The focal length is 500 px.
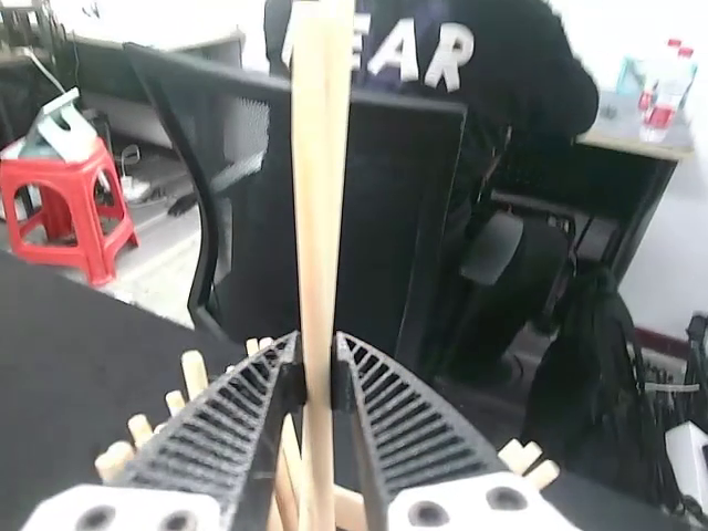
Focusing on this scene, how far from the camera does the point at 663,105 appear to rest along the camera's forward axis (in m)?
1.189

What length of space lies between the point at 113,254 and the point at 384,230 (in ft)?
4.030

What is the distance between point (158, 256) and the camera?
1658mm

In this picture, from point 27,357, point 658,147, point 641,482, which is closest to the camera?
point 27,357

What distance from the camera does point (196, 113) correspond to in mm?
604

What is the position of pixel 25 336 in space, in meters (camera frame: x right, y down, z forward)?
(-0.285, 0.070, 0.447)

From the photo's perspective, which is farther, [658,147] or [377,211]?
[658,147]

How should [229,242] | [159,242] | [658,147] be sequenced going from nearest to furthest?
[229,242] < [658,147] < [159,242]

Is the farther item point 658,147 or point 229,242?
point 658,147

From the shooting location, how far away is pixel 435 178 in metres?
0.545

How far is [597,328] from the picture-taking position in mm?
994

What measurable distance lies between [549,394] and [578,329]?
157mm

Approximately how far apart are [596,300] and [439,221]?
2.052ft

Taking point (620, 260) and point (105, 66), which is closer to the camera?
point (620, 260)

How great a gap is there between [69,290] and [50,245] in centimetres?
133.4

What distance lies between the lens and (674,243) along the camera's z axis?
1.371 metres

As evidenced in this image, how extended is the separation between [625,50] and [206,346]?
52.01 inches

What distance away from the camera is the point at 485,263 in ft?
2.610

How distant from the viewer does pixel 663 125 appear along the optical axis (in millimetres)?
1137

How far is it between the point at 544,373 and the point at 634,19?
2.935 feet

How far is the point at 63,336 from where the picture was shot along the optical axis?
17.71 inches

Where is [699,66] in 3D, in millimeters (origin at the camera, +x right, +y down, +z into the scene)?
(844, -459, 1200)

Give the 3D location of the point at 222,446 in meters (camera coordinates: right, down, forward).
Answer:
(-0.022, 0.033, 0.088)
